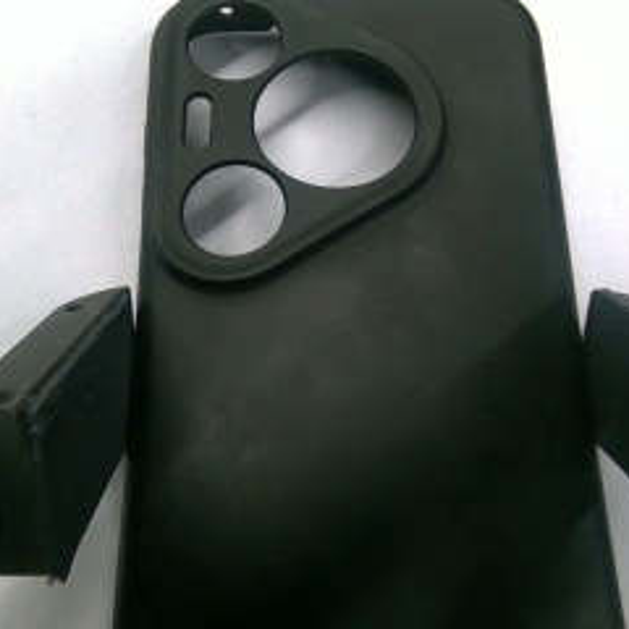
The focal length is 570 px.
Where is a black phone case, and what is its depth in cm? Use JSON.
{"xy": [365, 473], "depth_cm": 8.1}
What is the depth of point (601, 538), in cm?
7.9
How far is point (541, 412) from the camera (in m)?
0.084
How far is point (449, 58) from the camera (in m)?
0.110
